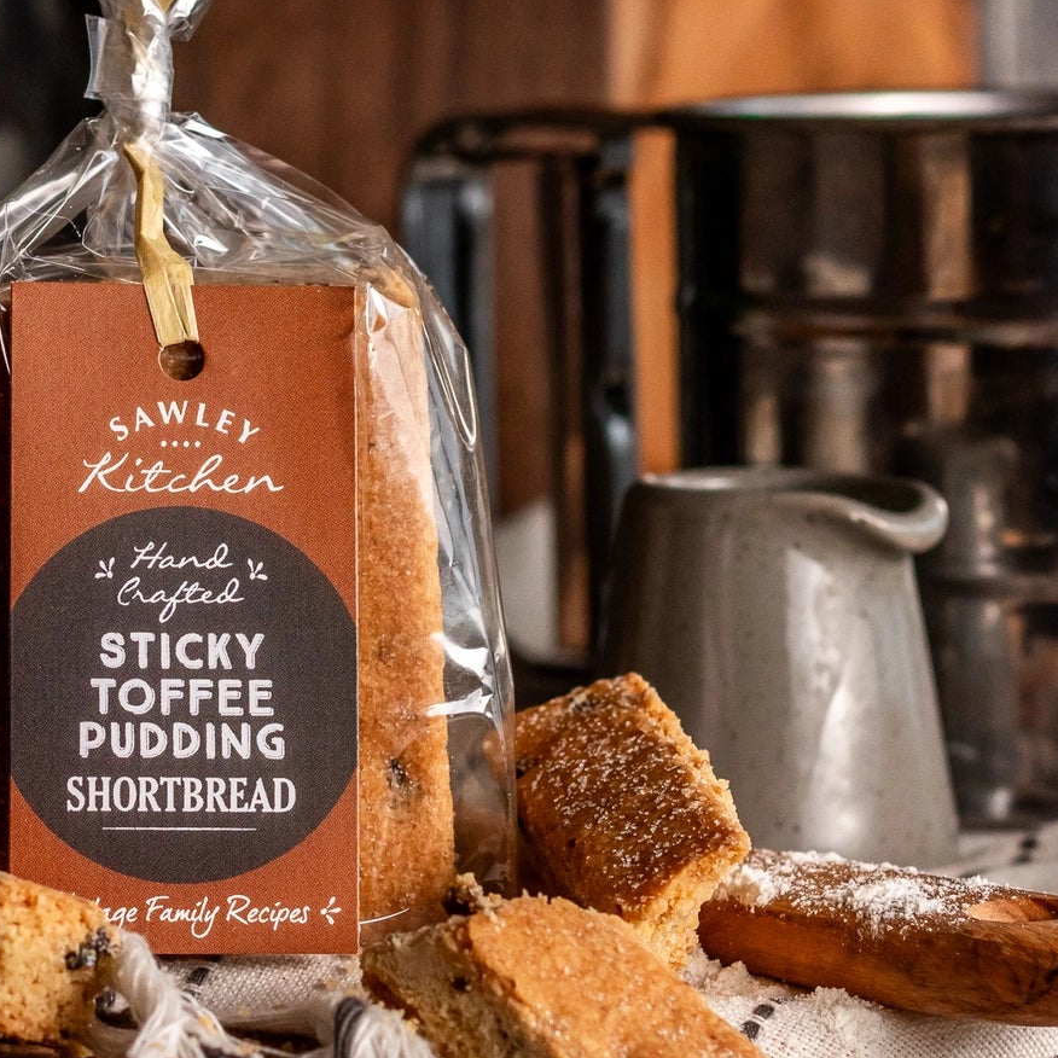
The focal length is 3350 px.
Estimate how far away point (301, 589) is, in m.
0.497
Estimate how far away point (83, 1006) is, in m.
0.458
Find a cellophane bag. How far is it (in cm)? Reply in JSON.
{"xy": [170, 401], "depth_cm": 50.0}
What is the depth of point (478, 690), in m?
0.515
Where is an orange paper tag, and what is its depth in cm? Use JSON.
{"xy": [187, 614], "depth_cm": 49.6}
